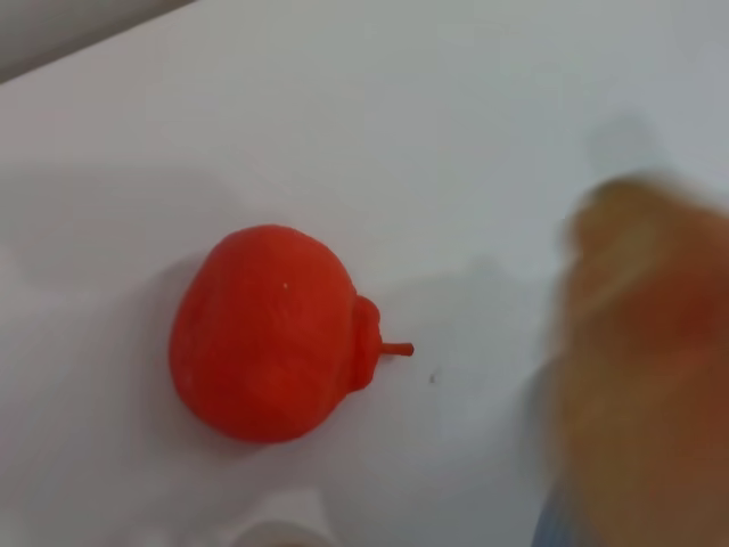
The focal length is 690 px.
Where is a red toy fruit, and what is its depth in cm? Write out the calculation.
Location: (275, 339)
Endpoints: (188, 406), (346, 272)
Size in the image = √((346 - 188)² + (406 - 272)²) = 207 px
Real size ≈ 7.9 cm
Depth = focal length × real size / size in the image = 690 × 7.9 / 207 = 26.3 cm
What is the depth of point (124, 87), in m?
0.323
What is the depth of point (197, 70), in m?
0.335
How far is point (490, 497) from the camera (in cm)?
30.5
